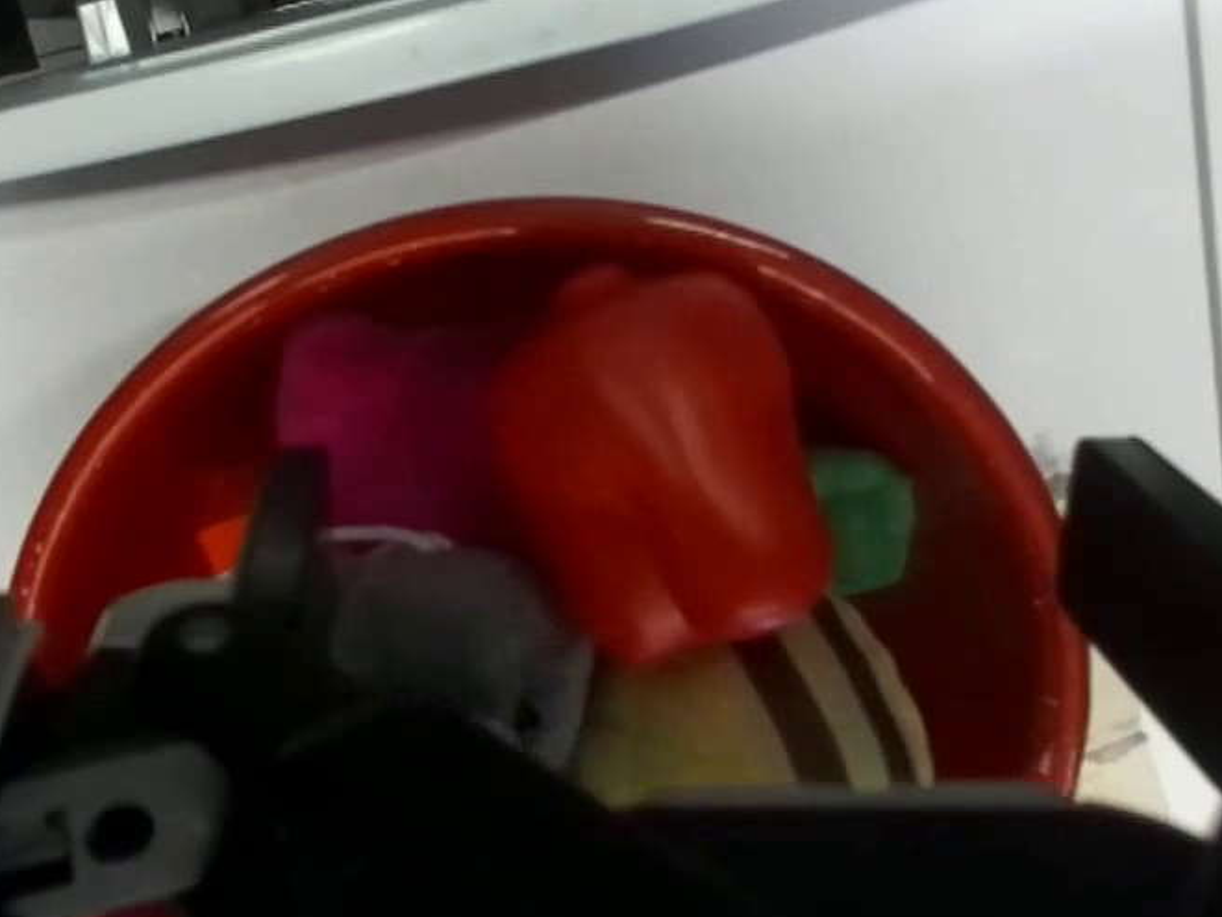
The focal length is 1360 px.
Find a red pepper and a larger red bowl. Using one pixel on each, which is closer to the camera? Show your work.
Red pepper: at (647, 410), depth ≈ 16.7 cm
Larger red bowl: at (473, 262), depth ≈ 19.3 cm
Depths: 16.7 < 19.3
Closer to the camera: red pepper
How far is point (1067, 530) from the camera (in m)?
0.16
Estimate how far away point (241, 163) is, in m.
0.23
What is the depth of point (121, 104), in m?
0.18
